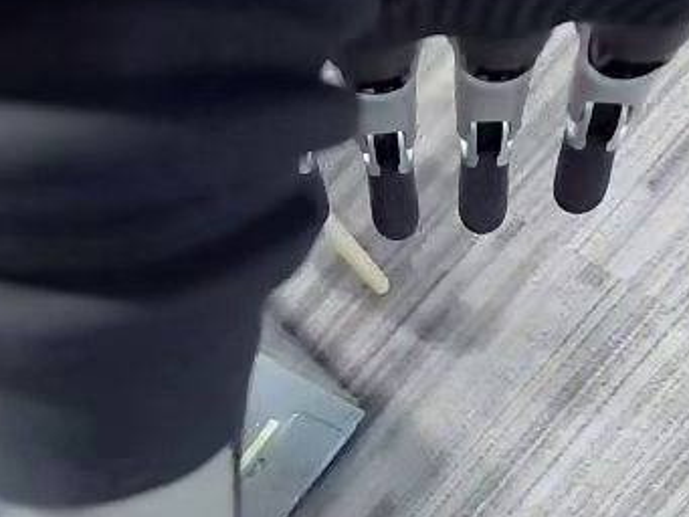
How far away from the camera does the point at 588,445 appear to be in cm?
57.6

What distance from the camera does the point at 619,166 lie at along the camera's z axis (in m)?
0.705

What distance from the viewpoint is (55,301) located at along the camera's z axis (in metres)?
0.057

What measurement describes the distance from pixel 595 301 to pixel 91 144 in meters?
0.653

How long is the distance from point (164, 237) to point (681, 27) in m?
0.091

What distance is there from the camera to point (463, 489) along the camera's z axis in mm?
606

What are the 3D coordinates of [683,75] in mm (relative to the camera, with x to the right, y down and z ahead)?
(384, -205, 724)

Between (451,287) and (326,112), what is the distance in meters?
0.671

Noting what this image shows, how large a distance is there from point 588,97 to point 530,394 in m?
0.532

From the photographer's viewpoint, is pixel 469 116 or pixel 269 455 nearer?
pixel 469 116

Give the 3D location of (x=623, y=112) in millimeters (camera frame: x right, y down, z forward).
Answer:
(62, -32, 142)

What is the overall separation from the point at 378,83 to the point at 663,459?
535 mm

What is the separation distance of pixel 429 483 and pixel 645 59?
22.34 inches

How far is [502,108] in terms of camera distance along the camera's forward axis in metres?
0.154

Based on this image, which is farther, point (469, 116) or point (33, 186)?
point (469, 116)

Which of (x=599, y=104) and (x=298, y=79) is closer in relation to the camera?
(x=298, y=79)

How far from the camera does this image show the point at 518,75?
0.144 m

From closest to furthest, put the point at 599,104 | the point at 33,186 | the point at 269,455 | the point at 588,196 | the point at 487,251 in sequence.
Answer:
the point at 33,186
the point at 599,104
the point at 588,196
the point at 269,455
the point at 487,251

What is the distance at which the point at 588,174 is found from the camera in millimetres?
161

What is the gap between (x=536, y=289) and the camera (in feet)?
2.219

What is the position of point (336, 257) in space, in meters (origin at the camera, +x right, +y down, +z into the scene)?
(-0.009, 0.000, 0.819)

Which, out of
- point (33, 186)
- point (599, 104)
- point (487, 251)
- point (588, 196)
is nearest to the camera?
point (33, 186)

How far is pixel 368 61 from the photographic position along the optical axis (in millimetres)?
137
